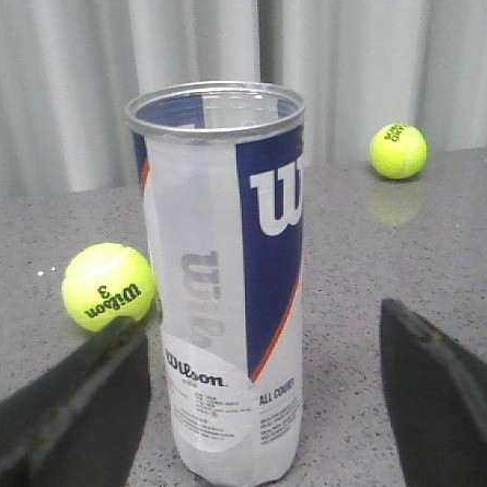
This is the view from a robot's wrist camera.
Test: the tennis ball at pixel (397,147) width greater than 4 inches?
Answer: no
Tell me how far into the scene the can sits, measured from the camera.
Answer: 7.8 inches
